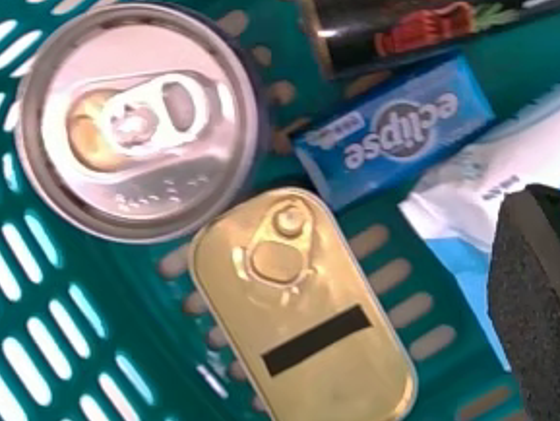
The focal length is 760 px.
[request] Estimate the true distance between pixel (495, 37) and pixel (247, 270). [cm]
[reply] 13.8 centimeters
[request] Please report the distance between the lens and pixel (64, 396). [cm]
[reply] 26.7 centimeters
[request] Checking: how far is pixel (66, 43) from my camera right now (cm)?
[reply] 16.8 centimeters
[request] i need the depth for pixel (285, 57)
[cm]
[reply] 31.3 centimeters
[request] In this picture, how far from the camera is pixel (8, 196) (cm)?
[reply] 28.8 centimeters
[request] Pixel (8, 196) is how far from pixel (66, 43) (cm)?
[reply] 13.6 centimeters
